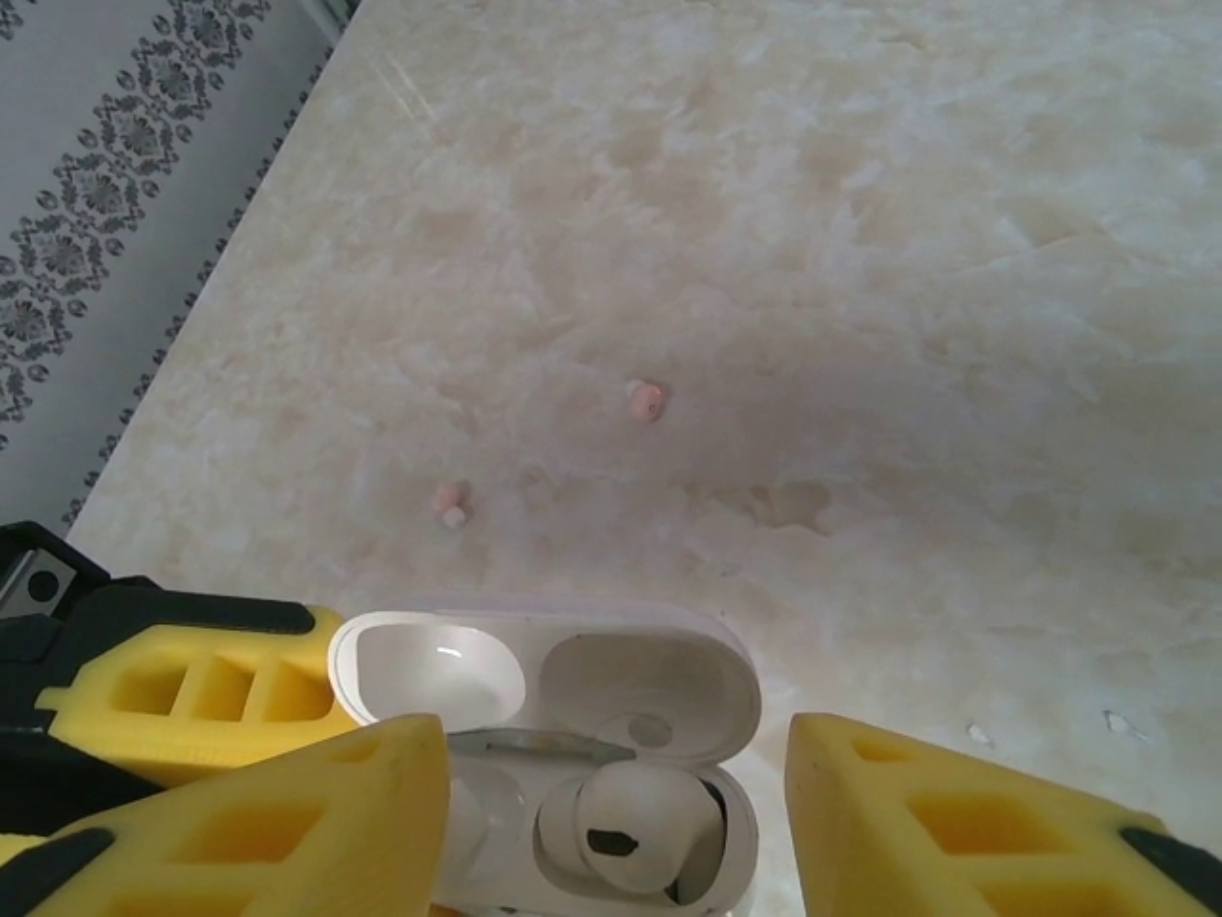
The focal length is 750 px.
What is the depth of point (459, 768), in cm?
10.3
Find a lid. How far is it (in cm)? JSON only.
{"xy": [652, 679], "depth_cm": 9.6}
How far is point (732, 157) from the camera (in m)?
0.47
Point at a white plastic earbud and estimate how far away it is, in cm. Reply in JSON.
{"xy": [642, 826], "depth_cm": 9.5}
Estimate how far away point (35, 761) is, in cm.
11.5
